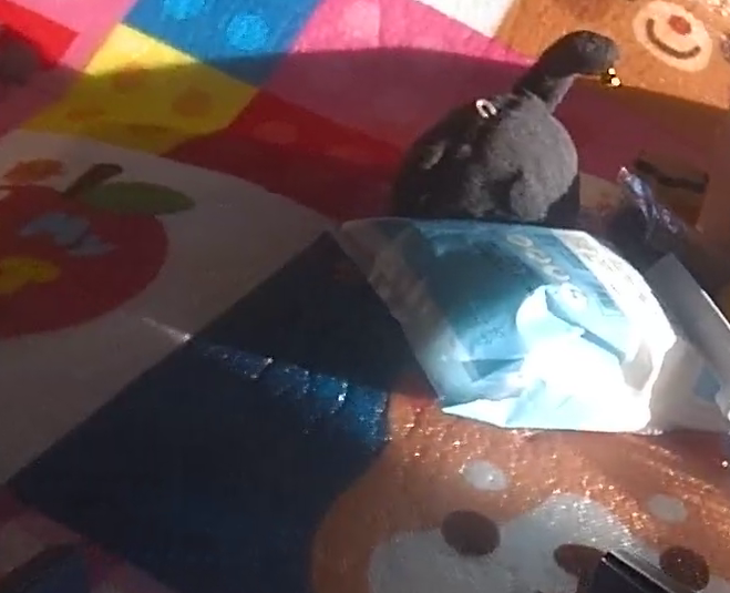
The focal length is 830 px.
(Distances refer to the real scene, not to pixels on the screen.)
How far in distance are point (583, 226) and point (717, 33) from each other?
0.828ft

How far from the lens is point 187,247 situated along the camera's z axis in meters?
0.315

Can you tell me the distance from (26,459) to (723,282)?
274 millimetres

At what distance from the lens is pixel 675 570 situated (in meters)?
0.219

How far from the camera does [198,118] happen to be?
43.6 cm

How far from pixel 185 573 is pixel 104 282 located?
0.131m

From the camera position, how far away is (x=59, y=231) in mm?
311

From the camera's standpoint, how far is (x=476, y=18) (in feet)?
1.552

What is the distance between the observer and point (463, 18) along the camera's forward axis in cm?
47.3

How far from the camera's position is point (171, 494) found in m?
0.210

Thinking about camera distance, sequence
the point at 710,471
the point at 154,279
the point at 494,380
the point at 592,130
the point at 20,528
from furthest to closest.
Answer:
the point at 592,130, the point at 154,279, the point at 710,471, the point at 494,380, the point at 20,528

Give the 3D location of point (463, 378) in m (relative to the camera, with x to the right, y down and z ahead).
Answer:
(0.028, 0.023, 0.233)

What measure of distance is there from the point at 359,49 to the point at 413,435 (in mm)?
285

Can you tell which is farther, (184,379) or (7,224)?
(7,224)

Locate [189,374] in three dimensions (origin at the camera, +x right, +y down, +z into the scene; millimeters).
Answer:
(-54, 24, 254)

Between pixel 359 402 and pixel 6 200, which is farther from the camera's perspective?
pixel 6 200

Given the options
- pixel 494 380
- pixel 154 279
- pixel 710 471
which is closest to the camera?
pixel 494 380

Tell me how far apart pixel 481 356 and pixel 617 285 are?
0.194ft

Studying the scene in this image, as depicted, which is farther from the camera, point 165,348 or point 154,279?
point 154,279

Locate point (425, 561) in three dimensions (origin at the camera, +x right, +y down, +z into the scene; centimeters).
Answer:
(1.6, 6.9, 21.0)

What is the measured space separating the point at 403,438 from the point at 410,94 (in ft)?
0.861

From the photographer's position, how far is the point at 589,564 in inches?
8.55

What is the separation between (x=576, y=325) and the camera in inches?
9.46
